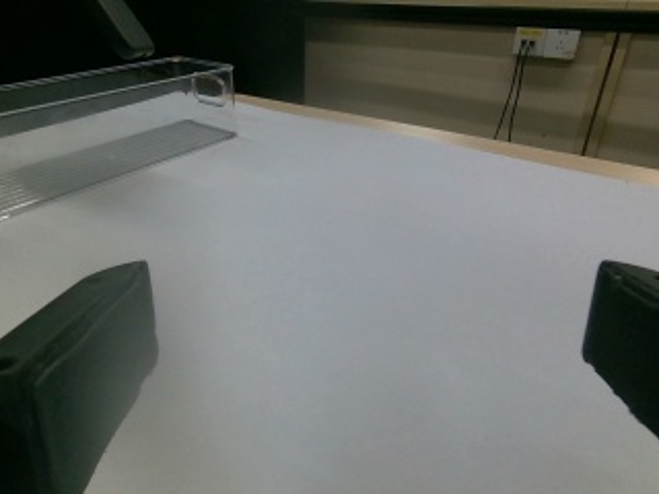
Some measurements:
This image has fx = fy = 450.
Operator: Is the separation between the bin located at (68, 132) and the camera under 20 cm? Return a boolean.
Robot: false
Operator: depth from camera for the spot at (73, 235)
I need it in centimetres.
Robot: 30.9 cm
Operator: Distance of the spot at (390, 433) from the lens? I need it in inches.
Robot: 6.9 in
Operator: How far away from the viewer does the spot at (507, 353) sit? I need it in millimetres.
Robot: 210 mm
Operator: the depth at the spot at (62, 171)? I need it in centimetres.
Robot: 35.6 cm
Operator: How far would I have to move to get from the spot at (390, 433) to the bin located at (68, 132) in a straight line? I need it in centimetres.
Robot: 32.9 cm
